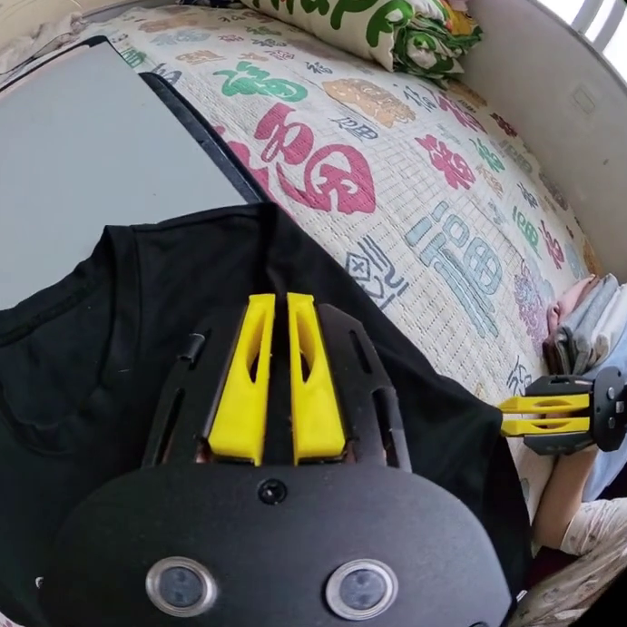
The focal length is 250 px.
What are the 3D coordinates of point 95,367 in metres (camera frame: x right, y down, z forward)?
(-0.190, 0.053, 0.172)

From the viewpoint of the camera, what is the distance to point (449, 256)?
36.1cm

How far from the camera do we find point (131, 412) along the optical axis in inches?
6.84

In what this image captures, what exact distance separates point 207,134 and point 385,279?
31.7 cm

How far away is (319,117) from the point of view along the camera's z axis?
1.276 feet

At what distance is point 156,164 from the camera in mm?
247

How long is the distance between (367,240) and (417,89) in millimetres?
793

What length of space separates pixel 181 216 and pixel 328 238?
0.170 meters

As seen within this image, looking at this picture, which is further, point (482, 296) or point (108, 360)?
point (482, 296)

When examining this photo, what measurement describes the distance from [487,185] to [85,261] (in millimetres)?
778

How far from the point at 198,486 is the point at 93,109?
1.881ft

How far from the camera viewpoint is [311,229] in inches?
11.62

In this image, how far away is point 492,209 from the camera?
460mm

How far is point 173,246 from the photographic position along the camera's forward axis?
218mm

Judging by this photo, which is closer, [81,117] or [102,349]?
[102,349]

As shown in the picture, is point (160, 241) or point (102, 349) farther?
point (160, 241)

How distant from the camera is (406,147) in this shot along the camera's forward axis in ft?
1.424

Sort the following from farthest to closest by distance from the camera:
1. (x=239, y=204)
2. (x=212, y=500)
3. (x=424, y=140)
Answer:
(x=424, y=140)
(x=239, y=204)
(x=212, y=500)

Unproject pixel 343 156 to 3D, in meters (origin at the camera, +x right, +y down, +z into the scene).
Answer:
(0.054, -0.248, 0.361)

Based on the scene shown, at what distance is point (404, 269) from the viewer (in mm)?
324

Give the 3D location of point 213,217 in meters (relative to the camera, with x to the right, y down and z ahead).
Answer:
(-0.102, -0.099, 0.238)

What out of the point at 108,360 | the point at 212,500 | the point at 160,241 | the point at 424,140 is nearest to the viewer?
the point at 212,500

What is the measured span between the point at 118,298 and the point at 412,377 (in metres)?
0.298
